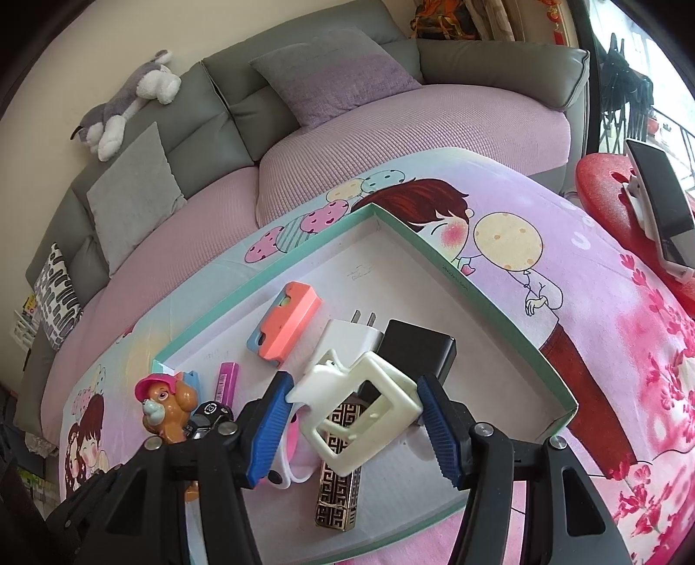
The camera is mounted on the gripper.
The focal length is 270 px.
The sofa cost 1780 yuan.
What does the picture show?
A gripper with blue pads holds a white plastic piece over a tray of small items on a table with a colourful cover, with a sofa behind.
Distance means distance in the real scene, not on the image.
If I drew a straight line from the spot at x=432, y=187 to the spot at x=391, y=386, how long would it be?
23.8 centimeters
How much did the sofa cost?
1780 yuan
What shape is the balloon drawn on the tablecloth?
It is round.
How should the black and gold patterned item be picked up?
Grip it gently across its narrow sides after moving away anything lying over it.
